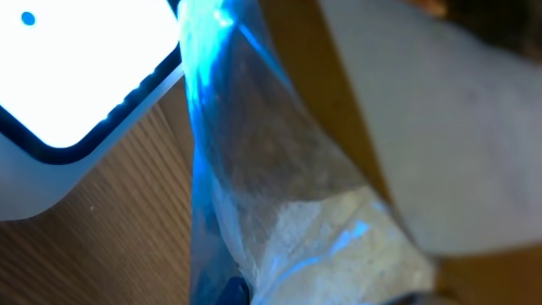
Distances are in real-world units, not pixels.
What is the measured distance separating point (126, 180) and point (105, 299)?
79 millimetres

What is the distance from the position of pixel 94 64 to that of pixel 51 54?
0.015 meters

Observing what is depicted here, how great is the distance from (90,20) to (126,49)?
1.7cm

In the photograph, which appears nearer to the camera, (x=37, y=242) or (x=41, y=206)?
(x=41, y=206)

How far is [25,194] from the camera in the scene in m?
0.123

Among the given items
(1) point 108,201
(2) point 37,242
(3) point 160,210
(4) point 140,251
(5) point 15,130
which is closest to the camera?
(5) point 15,130

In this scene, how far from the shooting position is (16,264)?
6.69 inches

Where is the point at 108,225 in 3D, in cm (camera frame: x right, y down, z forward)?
(-10.7, 4.8, 22.4)

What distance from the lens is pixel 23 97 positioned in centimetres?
11.3

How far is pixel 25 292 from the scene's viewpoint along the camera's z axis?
17.4cm

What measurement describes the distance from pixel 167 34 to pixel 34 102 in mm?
60

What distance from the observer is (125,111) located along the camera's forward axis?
14.3 centimetres

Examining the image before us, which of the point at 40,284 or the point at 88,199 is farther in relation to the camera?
the point at 88,199

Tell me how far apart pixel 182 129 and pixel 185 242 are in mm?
97

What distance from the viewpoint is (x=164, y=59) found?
0.499ft

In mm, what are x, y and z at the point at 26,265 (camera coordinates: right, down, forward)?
(-129, 59, 175)

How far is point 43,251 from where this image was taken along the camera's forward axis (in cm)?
18.3

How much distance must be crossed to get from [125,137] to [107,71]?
0.111 metres

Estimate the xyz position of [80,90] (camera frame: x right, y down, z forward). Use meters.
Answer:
(-0.071, -0.023, 0.127)

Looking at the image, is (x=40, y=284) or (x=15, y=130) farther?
(x=40, y=284)

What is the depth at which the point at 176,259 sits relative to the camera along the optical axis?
28.8 centimetres

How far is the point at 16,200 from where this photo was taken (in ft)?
0.402

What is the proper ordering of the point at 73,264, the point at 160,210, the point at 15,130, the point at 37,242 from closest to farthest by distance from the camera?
the point at 15,130
the point at 37,242
the point at 73,264
the point at 160,210
